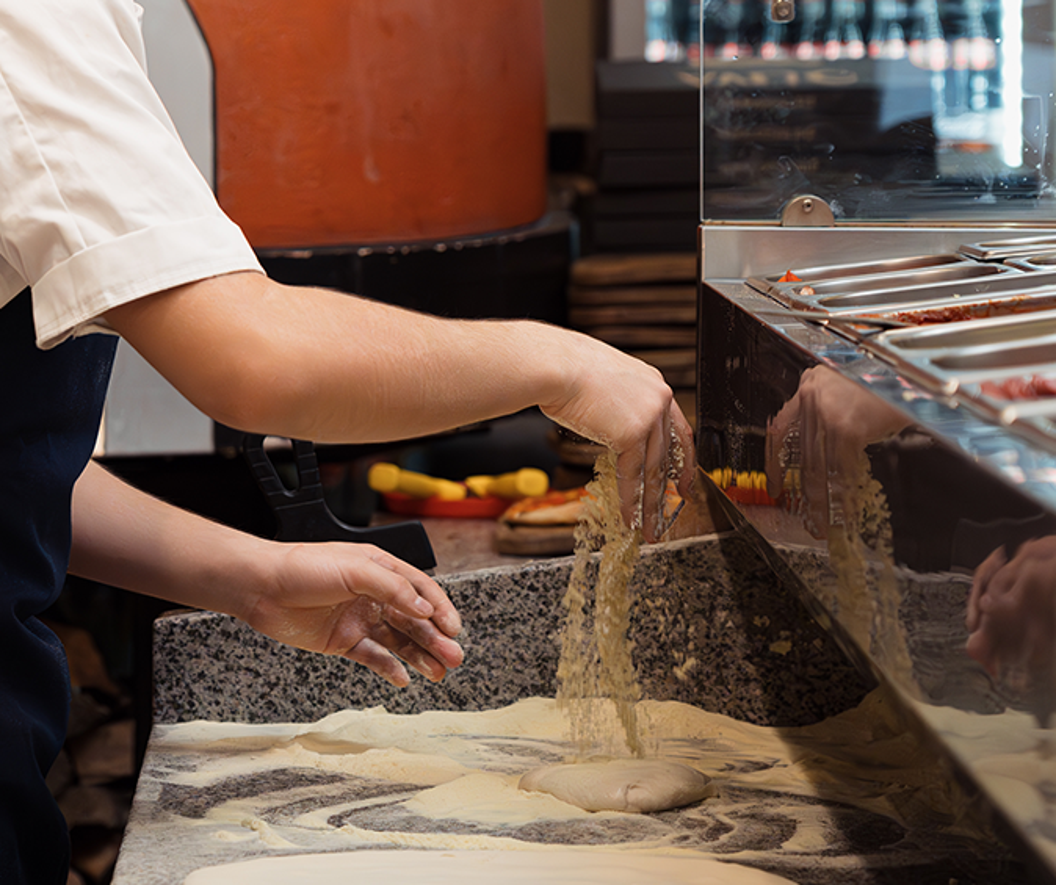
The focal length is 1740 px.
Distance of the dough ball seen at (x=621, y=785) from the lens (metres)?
1.052
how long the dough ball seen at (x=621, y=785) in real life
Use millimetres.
117
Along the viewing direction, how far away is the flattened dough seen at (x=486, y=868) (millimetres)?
952
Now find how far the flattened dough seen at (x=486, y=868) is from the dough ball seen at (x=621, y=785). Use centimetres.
13.0
